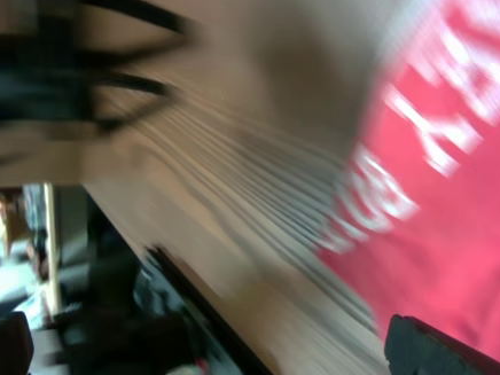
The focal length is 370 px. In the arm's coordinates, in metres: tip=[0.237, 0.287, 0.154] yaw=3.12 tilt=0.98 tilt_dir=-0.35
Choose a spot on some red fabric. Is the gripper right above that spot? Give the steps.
Red fabric: pixel (455, 241)
Where the gripper would land: (481, 235)
Offset right in the image ≈ -0.011 m
Offset up in the image ≈ -0.006 m
Image right, in the arm's axes = (cos(yaw), sin(yaw)) = (cos(3.12), sin(3.12)) = (-1.000, 0.022)
Image up, in the arm's axes = (-sin(yaw), cos(yaw)) = (-0.022, -1.000)
Move = offset right × image right + offset up × image up = -0.011 × (-1.000, 0.022) + (-0.006) × (-0.022, -1.000) = (0.011, 0.006) m
Target = tip + move = (0.237, 0.287) + (0.011, 0.006) = (0.248, 0.293) m
Length of the move = √(0.011² + 0.006²) = 0.013 m
Lined up (within 0.02 m)? 0.013 < 0.02, so yes
